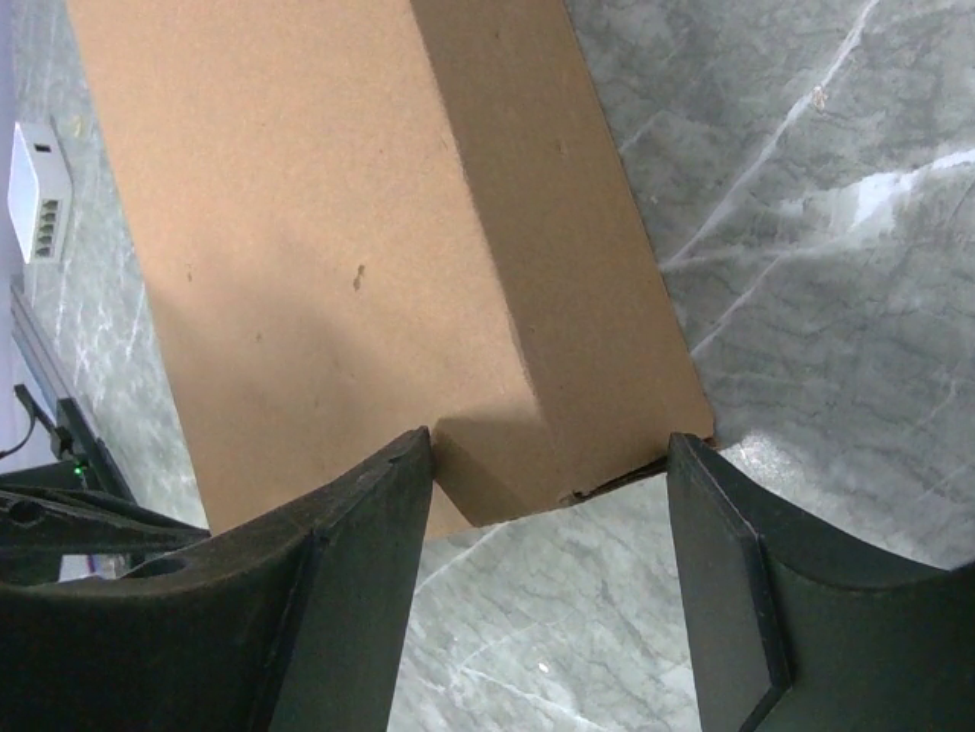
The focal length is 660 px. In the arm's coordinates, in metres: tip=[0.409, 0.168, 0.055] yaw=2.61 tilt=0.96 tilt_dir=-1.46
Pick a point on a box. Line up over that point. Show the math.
Box: pixel (402, 278)
Where the gripper would land: (553, 445)
Error right in the image ≈ -0.030 m
Error up in the image ≈ 0.037 m
Image right, in the arm's axes = (cos(yaw), sin(yaw)) = (cos(2.61), sin(2.61)) = (-0.862, 0.507)
Image up, in the arm's axes = (-sin(yaw), cos(yaw)) = (-0.507, -0.862)
Move = error right × image right + error up × image up = -0.030 × (-0.862, 0.507) + 0.037 × (-0.507, -0.862) = (0.007, -0.047) m
New position = tip + move = (0.409, 0.168) + (0.007, -0.047) = (0.416, 0.121) m
Length of the move = √(0.007² + (-0.047)²) = 0.048 m
Lined up before the move (within 0.02 m)? 0.048 ≥ 0.02, so no
